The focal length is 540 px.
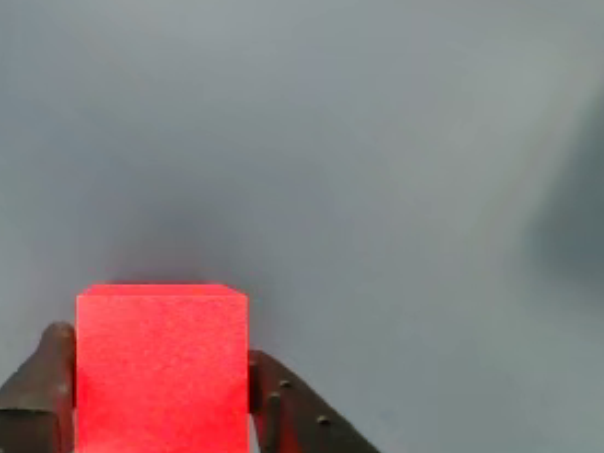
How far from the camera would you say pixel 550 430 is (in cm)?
19.6

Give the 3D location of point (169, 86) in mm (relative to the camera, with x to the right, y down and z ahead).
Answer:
(-40, -43, 159)

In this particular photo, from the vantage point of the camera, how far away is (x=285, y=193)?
172mm

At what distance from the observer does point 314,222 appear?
0.573 ft

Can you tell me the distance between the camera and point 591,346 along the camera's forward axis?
20.1 centimetres

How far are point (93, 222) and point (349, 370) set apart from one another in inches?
3.50

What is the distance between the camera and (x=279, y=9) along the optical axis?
0.169m

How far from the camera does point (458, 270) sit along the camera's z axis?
188 millimetres

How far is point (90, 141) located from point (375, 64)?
0.093m

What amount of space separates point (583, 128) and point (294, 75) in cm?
9.5

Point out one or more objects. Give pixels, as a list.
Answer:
- red cube (160, 377)
- tabletop (114, 1)

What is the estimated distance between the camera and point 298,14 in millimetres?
171

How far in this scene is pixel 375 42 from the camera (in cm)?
18.1

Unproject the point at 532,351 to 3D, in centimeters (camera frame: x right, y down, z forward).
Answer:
(6.6, 3.8, 19.5)

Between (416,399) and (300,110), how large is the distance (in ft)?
0.307
